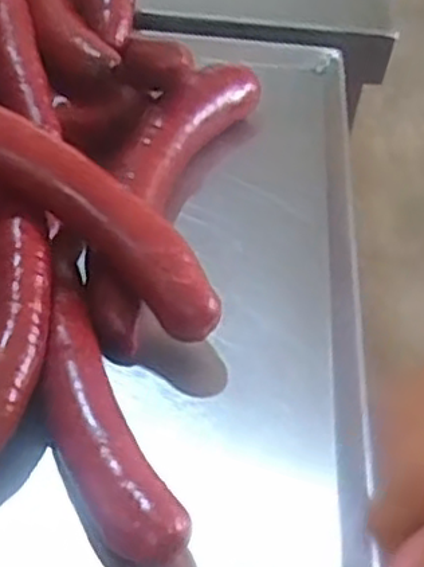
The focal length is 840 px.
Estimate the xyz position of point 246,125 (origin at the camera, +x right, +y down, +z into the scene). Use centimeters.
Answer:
(2.6, -12.3, 67.2)

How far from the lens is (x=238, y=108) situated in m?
0.660

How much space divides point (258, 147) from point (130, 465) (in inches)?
13.14

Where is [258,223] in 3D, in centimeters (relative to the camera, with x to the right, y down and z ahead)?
(3.2, -4.1, 59.9)

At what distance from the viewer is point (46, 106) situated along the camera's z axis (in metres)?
0.564

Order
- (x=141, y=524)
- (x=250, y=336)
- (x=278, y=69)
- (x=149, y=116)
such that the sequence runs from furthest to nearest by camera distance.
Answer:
(x=278, y=69) > (x=149, y=116) > (x=250, y=336) > (x=141, y=524)

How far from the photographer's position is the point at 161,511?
389 mm

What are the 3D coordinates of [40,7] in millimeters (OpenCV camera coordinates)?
(-127, -203, 630)

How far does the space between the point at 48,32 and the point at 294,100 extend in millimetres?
225

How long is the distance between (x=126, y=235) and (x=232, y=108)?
215 millimetres

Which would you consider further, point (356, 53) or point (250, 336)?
point (356, 53)

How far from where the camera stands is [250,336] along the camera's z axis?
52.1cm

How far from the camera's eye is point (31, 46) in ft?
1.923

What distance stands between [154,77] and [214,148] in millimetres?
69

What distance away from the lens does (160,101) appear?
612 mm

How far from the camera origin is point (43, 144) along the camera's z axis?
0.477 m

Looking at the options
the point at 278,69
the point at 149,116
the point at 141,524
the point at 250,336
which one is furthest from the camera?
the point at 278,69

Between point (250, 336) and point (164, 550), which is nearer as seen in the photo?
point (164, 550)

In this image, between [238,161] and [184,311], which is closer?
[184,311]

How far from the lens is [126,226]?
48.1cm

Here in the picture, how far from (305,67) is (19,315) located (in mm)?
410

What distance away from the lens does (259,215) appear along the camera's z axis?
60.4 centimetres

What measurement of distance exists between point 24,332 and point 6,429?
2.10 inches
